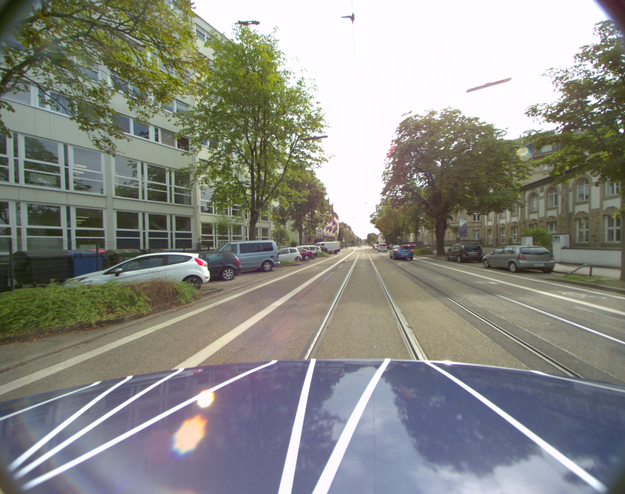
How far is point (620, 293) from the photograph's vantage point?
6.88m

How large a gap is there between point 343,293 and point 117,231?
54.4ft

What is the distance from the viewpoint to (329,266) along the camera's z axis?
1721 centimetres

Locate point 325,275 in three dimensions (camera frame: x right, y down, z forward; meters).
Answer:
(0.63, 1.42, 12.12)

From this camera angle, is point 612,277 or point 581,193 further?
point 581,193

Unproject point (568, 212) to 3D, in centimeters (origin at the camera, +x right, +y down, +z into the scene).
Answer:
(2378, -343, 2046)

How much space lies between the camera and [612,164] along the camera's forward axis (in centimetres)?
702

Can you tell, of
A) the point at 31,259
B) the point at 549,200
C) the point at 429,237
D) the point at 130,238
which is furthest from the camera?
the point at 429,237

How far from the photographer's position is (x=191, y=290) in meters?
6.55

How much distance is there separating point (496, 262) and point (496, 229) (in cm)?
2437

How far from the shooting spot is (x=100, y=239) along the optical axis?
14.4 metres

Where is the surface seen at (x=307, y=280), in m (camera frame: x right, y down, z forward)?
(-0.29, 1.47, 10.54)

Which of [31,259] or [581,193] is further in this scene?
[581,193]

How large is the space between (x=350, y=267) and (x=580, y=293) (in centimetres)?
1036

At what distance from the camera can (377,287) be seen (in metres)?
8.30

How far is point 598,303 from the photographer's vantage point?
6.02m

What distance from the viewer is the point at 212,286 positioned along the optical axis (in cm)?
964

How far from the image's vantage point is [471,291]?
762 cm

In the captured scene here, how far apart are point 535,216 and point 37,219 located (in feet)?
149

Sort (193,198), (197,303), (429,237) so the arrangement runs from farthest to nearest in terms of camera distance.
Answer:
(429,237), (193,198), (197,303)

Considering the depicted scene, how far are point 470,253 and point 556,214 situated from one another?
529 inches

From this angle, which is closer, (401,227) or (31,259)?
(31,259)

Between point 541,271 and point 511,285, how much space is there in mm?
4261
